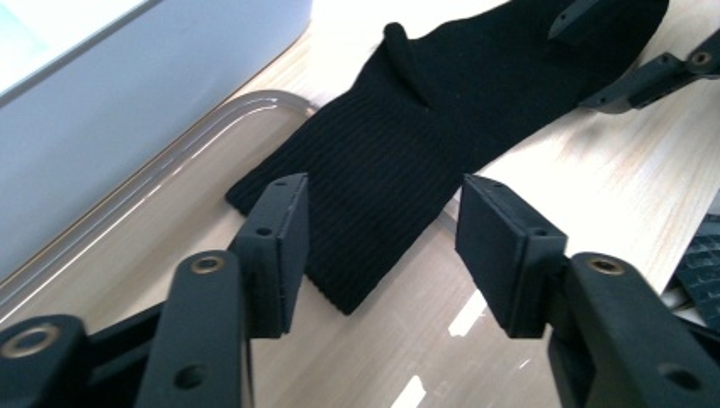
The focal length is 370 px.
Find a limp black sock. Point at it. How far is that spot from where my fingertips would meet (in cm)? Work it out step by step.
Where the fingertips would meet: pixel (391, 228), depth ≈ 11.4 cm
Limp black sock: pixel (459, 90), depth ≈ 20.2 cm
Forward = object depth − fingertip depth = 20.2 − 11.4 = 8.8 cm
Right of the fingertips ≈ 4.5 cm
Down from the fingertips ≈ -6.9 cm
Total distance = √(forward² + right² + down²) = √(8.8² + 4.5² + (-6.9)²) = 12.1 cm
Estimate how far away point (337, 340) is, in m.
0.15
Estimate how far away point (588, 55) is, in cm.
21.9
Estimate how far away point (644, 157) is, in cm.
20.4
